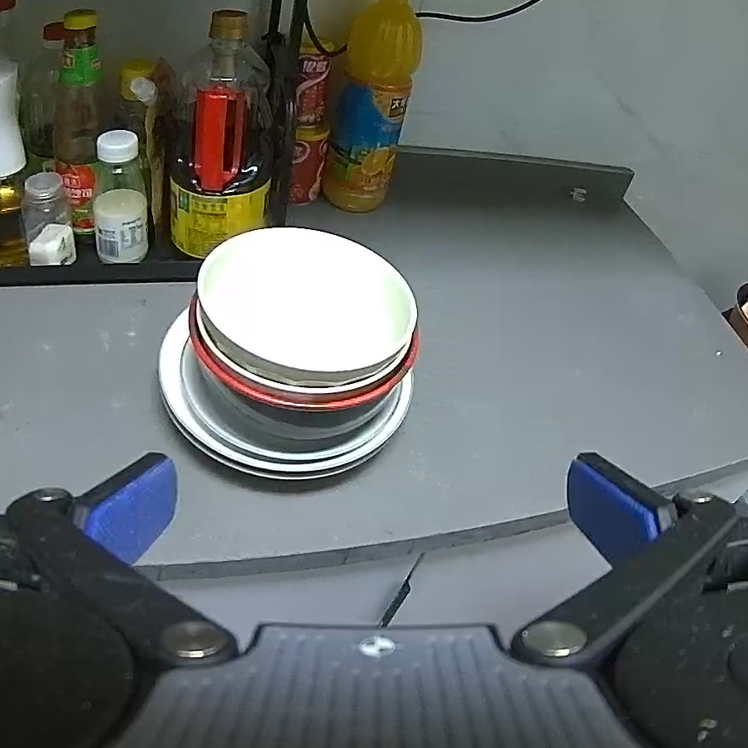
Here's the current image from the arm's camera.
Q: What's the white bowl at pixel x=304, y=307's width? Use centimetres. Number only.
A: 14.9
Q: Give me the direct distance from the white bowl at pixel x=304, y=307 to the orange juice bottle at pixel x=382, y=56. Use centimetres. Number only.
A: 32.6
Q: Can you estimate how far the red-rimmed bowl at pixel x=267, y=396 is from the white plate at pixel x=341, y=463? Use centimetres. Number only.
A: 8.6
